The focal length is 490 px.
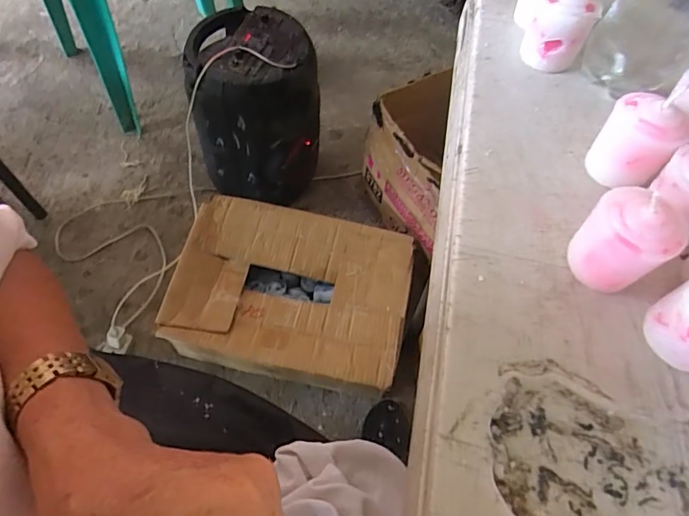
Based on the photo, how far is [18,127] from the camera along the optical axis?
130.7 cm

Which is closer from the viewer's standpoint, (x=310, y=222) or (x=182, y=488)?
(x=182, y=488)

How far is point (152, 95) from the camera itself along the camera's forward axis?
1.37 meters

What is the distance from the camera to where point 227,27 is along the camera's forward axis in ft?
3.07

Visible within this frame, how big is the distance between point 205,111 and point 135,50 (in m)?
0.78

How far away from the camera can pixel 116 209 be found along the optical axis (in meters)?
1.16

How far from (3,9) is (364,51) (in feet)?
4.25

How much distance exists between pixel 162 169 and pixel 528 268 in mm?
1154

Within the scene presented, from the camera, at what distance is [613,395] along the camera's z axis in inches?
8.81

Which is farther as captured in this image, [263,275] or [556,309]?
[263,275]

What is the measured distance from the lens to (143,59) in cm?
146.9

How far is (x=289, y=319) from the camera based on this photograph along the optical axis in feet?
2.90

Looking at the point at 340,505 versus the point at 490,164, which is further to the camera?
the point at 340,505

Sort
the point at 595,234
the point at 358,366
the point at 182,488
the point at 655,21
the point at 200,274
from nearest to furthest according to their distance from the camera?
the point at 182,488
the point at 595,234
the point at 655,21
the point at 358,366
the point at 200,274

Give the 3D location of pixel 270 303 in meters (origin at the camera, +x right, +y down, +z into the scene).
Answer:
(-0.134, 0.081, 0.896)

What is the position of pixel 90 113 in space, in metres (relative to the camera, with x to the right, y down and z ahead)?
(-0.706, -0.402, 1.333)

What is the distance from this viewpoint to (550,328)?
23.7cm

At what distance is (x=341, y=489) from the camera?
1.078ft

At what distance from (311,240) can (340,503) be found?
0.65 meters

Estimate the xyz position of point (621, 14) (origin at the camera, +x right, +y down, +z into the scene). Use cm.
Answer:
(16.7, -14.7, 28.4)

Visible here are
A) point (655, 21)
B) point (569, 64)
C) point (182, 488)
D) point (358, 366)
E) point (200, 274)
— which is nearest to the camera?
point (182, 488)

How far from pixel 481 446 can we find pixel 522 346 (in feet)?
0.16

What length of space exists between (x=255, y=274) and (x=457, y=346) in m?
0.76
